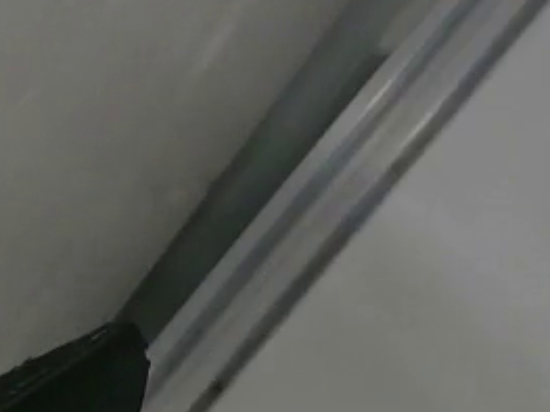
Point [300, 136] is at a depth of 16.1in.
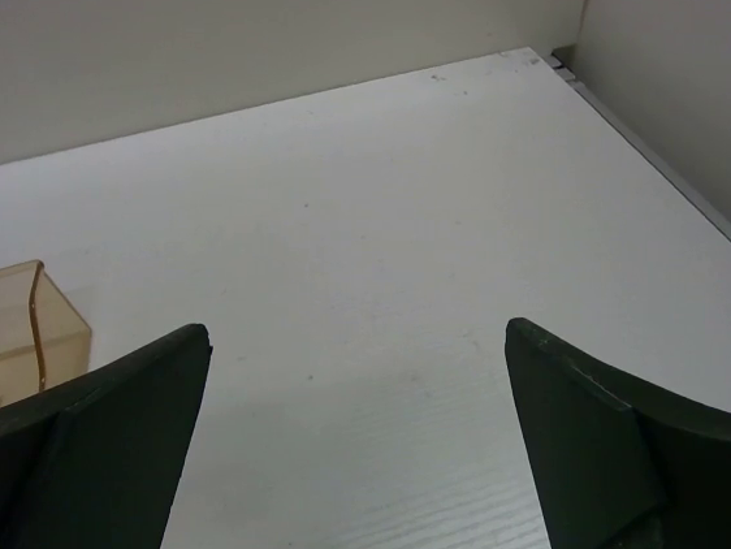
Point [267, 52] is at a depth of 19.3in.
